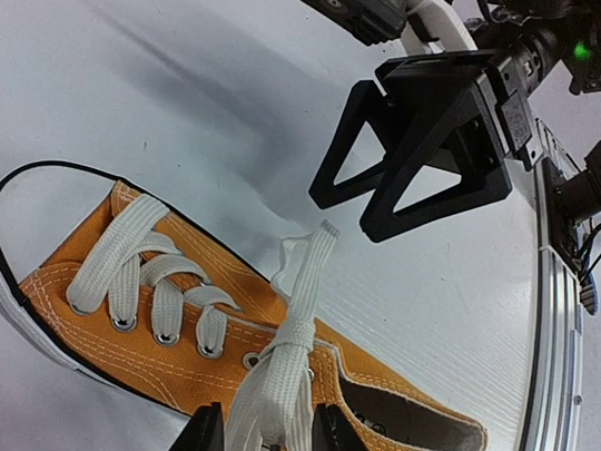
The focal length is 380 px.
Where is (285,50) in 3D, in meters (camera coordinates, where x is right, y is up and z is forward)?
(-0.012, 0.158, 0.319)

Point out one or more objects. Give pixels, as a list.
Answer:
- white lace strands [281,383]

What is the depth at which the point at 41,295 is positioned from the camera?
0.114 meters

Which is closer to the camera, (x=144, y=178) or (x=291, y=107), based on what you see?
(x=144, y=178)

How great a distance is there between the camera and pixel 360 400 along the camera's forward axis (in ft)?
0.472

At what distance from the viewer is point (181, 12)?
0.913ft

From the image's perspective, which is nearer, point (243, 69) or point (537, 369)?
point (243, 69)

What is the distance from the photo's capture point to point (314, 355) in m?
0.127

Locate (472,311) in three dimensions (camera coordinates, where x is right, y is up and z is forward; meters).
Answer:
(0.144, -0.070, 0.289)

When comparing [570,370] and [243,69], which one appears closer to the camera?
[243,69]

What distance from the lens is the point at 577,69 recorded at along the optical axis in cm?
19.8

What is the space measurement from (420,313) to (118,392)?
7.92 inches

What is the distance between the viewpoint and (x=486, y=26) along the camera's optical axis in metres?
0.193

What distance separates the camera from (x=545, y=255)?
1.292ft

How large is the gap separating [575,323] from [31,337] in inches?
20.15

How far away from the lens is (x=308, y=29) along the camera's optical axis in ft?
1.171

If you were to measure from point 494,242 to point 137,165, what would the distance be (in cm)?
33.2

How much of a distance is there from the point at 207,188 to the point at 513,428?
0.311 meters
